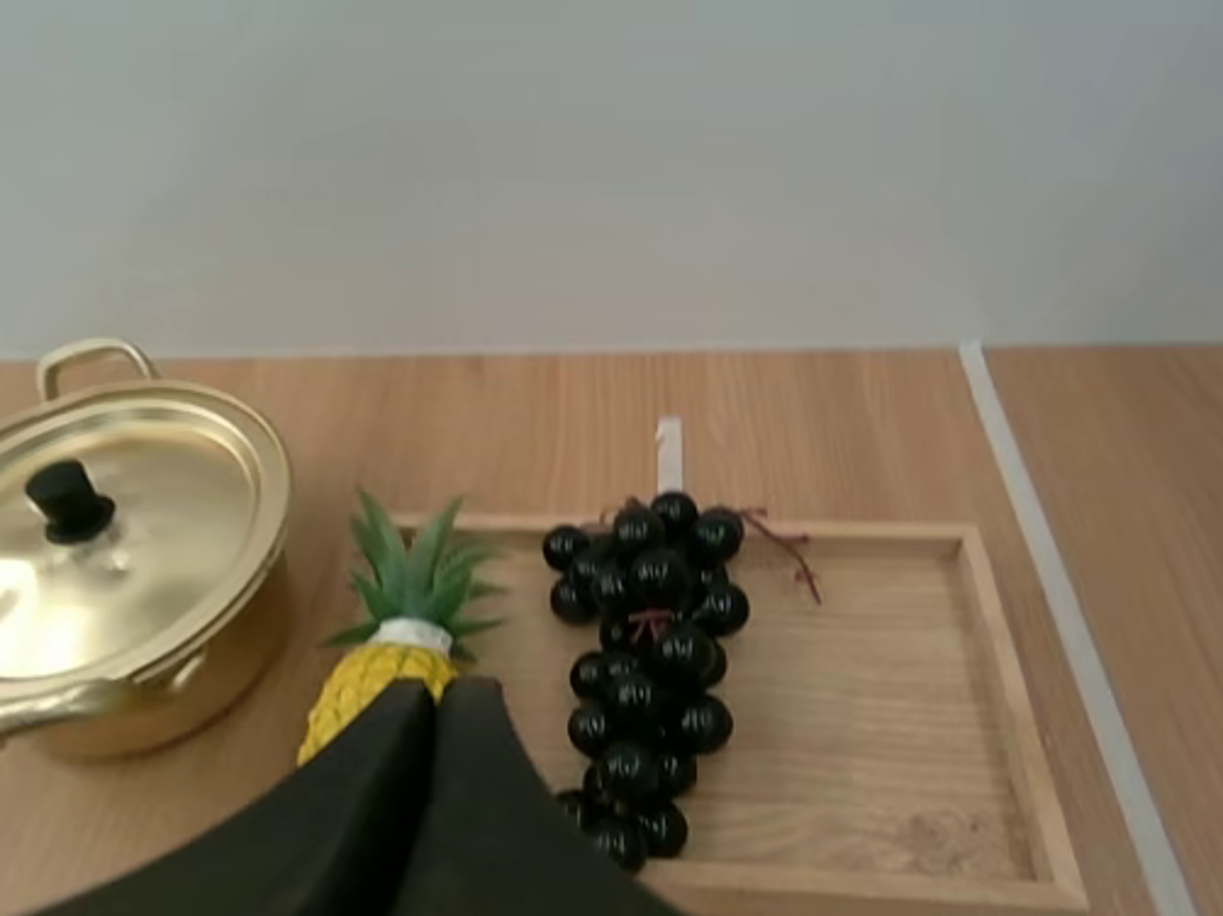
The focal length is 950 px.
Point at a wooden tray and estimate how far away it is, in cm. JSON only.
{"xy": [878, 792], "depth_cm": 33.8}
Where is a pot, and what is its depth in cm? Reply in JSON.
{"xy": [79, 585], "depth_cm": 35.5}
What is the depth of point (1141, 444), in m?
0.454
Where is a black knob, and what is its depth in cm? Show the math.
Location: (62, 490)
Edges: (51, 463), (90, 539)
Apparent size = √((90 - 51)² + (539 - 463)²) = 85 px
Real size ≈ 3.3 cm
Depth = focal length · real size / apparent size = 950 · 3.3 / 85 = 36.9 cm
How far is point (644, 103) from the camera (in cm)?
43.9
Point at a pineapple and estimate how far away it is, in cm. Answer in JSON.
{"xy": [420, 588], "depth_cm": 36.3}
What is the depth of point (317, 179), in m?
0.483
